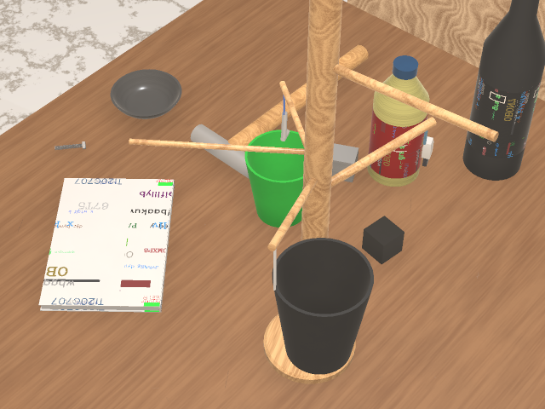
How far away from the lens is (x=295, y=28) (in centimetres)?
161.7

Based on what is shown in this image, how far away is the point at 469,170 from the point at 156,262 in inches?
16.92

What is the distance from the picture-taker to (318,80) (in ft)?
3.01

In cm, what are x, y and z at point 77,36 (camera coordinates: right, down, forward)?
(-56.5, -48.6, 312.2)

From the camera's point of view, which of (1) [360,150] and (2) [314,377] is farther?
(1) [360,150]

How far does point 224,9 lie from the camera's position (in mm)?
1648

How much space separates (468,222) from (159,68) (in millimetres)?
504

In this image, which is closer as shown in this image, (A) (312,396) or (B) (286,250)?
(B) (286,250)

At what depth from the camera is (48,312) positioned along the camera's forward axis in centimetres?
125.3

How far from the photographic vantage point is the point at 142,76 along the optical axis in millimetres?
1512

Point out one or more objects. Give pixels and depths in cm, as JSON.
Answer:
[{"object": "bowl", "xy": [146, 94], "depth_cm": 150.8}, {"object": "cup", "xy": [322, 290], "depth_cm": 103.8}]

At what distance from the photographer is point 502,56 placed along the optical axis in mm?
1265

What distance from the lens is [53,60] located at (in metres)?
3.04

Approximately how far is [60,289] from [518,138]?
0.59 meters

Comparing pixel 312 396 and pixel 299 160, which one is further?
pixel 299 160

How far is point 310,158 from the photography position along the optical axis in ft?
3.24

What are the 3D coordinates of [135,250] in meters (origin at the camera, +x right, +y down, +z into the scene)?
(-0.165, 0.055, 1.303)

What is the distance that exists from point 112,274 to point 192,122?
0.29 m
